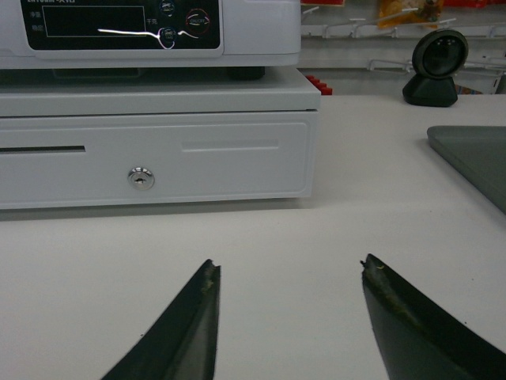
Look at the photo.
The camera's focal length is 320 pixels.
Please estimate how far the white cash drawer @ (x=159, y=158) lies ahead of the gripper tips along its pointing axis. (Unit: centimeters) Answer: approx. 17.3 cm
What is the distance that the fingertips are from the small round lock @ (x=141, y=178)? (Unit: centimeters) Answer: approx. 20.9 cm
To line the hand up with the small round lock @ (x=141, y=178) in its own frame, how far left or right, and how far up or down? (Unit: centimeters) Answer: left: 10.9 cm, then down: 5.7 cm
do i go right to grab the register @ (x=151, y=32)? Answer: no
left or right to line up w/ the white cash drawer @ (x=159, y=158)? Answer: left
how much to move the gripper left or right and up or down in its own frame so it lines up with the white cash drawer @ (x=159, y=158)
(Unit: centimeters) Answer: left: 9.1 cm, then down: 4.0 cm
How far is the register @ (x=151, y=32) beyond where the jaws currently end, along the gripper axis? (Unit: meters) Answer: approx. 0.184 m
